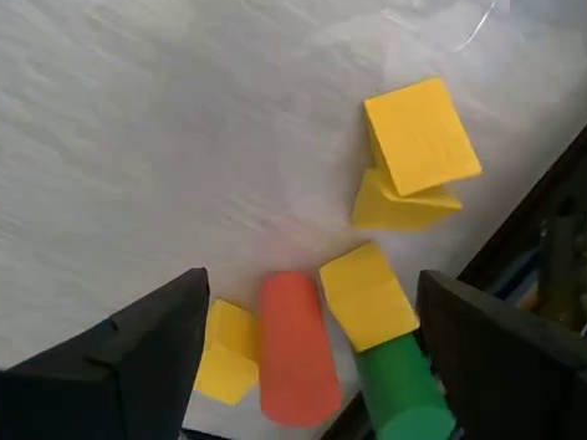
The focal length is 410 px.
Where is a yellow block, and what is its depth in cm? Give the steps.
Position in the image: (365, 296)
Edge pixels: (343, 256), (387, 340)
Size in pixels = sqrt((387 - 343)^2 + (340 - 256)^2) = 95 px
Actual size ≈ 4.1 cm
Depth = focal length * actual size / size in pixels = 410 * 4.1 / 95 = 17.7 cm
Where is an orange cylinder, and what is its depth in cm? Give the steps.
Position in the image: (299, 383)
Edge pixels: (261, 350), (330, 349)
Size in pixels = sqrt((330 - 261)^2 + (350 - 349)^2) = 69 px
Actual size ≈ 2.8 cm
Depth = focal length * actual size / size in pixels = 410 * 2.8 / 69 = 16.6 cm
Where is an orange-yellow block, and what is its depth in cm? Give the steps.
Position in the image: (226, 378)
Edge pixels: (222, 402), (240, 309)
Size in pixels = sqrt((240 - 222)^2 + (402 - 309)^2) = 95 px
Actual size ≈ 4.3 cm
Depth = focal length * actual size / size in pixels = 410 * 4.3 / 95 = 18.6 cm
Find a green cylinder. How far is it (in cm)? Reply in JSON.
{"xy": [407, 407], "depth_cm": 15.4}
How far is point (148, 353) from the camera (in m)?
0.070
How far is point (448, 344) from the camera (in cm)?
9.4
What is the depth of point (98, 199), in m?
0.172
